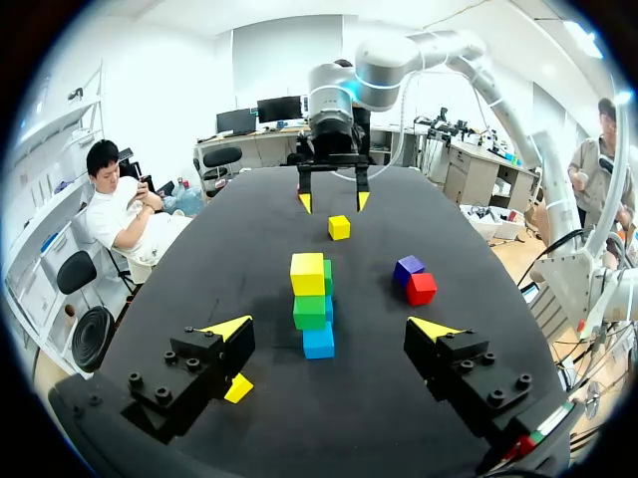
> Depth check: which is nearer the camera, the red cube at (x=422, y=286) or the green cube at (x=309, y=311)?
green cube
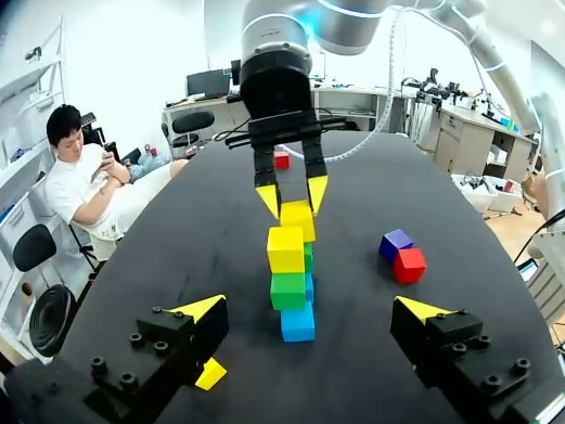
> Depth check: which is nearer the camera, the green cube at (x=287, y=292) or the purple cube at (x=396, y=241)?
green cube
